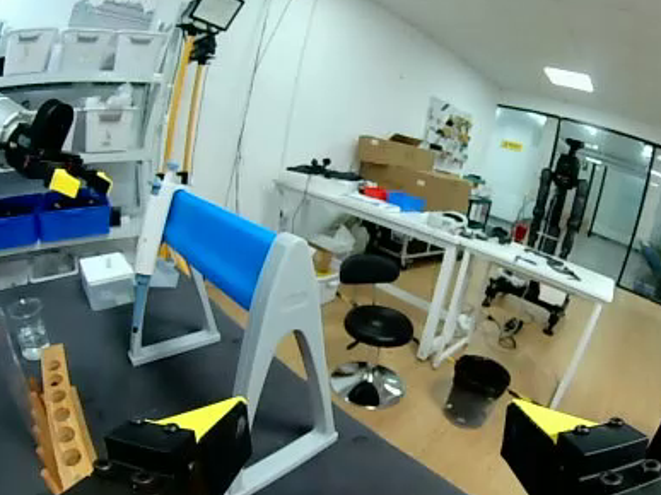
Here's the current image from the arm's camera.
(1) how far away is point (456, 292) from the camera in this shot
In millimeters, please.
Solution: 1755 millimeters
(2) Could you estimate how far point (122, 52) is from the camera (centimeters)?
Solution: 144.9 centimeters
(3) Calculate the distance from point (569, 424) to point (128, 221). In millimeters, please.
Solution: 2186 millimeters
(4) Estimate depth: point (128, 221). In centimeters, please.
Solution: 185.9 centimeters
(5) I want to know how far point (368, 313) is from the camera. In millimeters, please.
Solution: 1660 millimeters
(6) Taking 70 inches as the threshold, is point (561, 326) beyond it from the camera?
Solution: Yes
